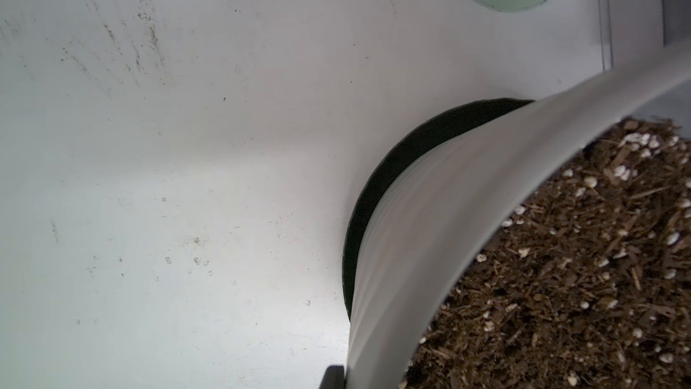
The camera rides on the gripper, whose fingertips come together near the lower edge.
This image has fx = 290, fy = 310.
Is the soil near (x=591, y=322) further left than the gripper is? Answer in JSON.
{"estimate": false}

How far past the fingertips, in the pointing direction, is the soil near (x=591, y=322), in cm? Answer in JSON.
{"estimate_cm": 5}

